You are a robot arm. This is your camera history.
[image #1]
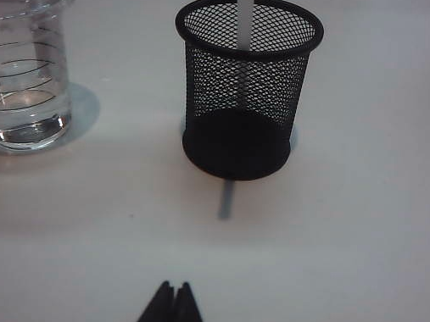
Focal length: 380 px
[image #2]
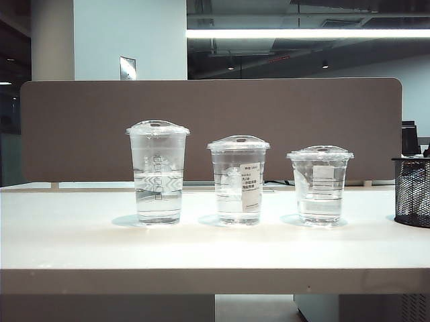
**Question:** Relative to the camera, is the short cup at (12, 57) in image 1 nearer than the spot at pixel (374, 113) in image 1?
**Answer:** Yep.

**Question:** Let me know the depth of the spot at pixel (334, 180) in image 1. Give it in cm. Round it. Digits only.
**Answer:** 28

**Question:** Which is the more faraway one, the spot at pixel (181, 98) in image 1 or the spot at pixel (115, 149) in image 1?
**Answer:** spot at pixel (181, 98) in image 1

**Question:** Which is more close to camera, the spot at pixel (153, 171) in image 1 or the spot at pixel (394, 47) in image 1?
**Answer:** spot at pixel (153, 171) in image 1

